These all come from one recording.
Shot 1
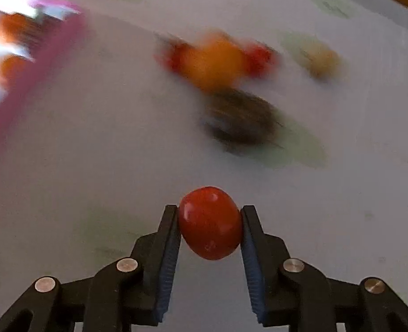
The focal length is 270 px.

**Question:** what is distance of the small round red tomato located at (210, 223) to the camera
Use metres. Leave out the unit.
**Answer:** 0.105

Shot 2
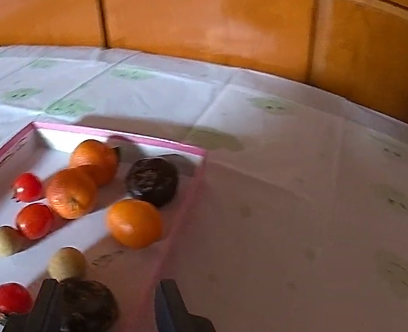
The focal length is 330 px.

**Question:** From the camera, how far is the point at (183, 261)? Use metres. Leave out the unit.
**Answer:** 0.230

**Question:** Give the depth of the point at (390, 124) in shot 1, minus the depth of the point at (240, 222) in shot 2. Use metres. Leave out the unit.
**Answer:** -0.078

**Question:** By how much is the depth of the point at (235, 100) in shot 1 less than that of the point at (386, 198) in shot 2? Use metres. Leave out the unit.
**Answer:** 0.143

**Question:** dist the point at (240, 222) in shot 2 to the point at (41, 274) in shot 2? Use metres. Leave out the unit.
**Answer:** 0.158

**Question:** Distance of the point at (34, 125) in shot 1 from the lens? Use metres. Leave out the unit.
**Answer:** 0.190

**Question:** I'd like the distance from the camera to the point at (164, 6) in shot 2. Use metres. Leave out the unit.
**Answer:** 0.511

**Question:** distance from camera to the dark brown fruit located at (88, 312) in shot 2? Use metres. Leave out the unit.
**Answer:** 0.156

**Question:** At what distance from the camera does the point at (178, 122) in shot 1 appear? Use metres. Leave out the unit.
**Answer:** 0.190

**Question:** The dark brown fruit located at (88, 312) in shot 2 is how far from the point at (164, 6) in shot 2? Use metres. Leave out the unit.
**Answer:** 0.495

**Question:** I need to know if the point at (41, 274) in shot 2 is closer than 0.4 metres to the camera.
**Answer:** Yes

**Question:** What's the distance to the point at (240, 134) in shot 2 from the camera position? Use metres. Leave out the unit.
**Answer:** 0.363

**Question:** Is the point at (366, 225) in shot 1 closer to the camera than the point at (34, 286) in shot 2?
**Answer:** Yes

